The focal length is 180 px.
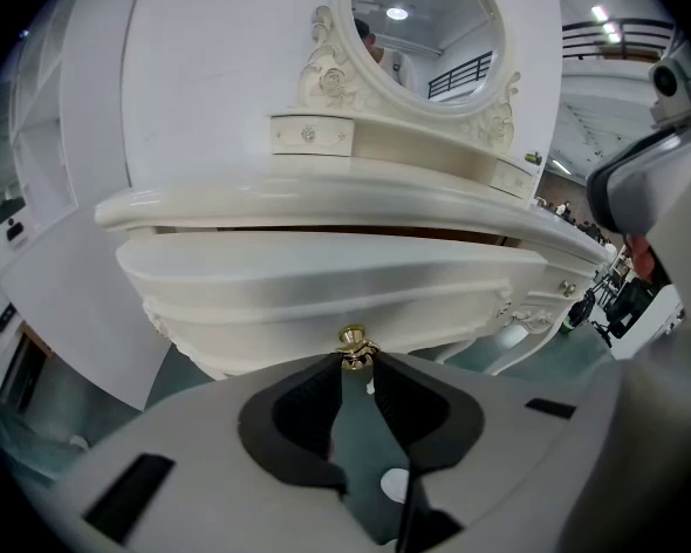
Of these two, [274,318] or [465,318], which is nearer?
[274,318]

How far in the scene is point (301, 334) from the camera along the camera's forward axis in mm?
116

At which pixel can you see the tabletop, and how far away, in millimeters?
(332, 202), 100 millimeters

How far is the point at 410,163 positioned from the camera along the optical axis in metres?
0.389

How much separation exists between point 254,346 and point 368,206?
12.6cm

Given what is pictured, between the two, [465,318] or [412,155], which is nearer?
[465,318]

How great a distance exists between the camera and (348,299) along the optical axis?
0.107 m

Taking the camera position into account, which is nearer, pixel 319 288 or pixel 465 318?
pixel 319 288

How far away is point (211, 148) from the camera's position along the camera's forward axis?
373 millimetres

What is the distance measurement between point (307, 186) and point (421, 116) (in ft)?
1.577

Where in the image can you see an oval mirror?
[422, 28]

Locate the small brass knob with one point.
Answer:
(354, 346)

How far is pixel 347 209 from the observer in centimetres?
10.4

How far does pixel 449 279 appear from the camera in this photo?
109 mm

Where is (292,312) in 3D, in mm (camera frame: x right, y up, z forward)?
(-33, -22, 107)

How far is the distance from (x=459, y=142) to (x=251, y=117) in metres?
0.522

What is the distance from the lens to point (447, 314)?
0.407 ft

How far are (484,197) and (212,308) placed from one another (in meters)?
0.222

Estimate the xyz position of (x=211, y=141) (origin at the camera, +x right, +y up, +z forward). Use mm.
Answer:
(-389, 379, 360)

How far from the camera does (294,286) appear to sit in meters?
0.099
